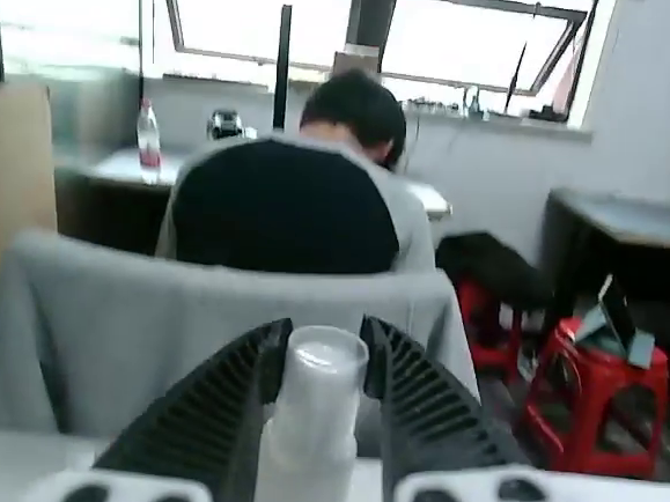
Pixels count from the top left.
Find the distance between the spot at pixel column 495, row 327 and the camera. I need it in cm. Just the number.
230.4

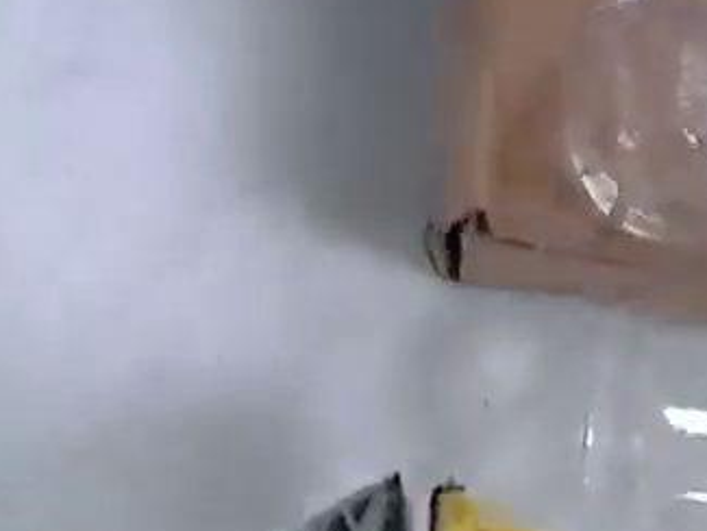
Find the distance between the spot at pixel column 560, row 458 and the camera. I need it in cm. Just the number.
16.0

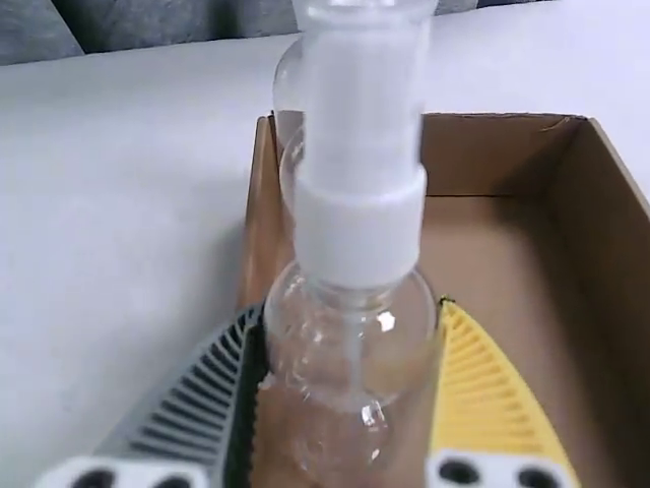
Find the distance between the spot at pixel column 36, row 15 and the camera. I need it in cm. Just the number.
37.2

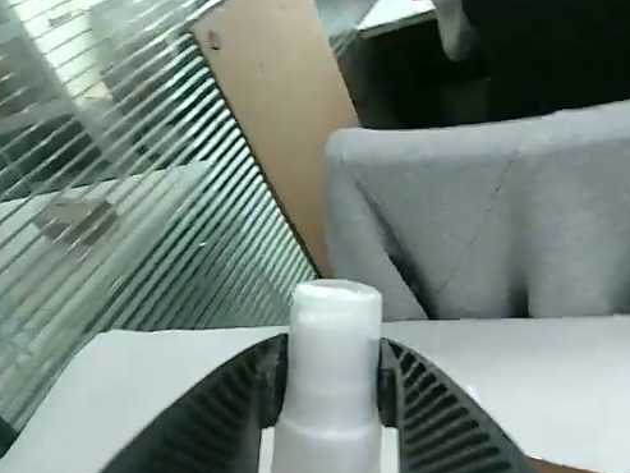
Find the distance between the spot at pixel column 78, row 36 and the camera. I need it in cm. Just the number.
96.2

